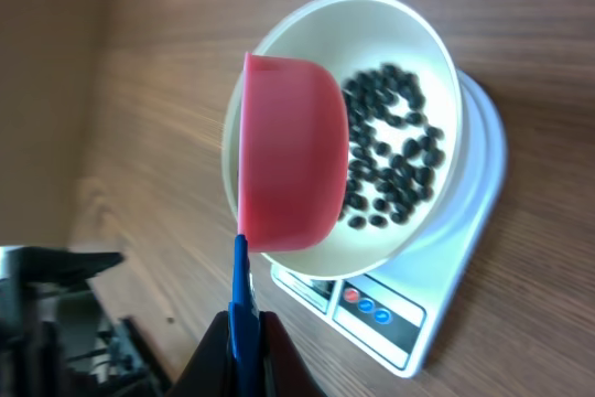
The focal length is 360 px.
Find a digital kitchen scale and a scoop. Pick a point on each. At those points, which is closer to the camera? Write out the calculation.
Digital kitchen scale: at (382, 307), depth ≈ 26.6 cm
Scoop: at (294, 141), depth ≈ 11.3 cm
Comparison: 11.3 < 26.6
Closer: scoop
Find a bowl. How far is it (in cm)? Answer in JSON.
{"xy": [352, 34], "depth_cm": 23.0}
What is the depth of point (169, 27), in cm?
55.7
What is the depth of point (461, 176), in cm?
20.8
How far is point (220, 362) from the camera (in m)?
0.066
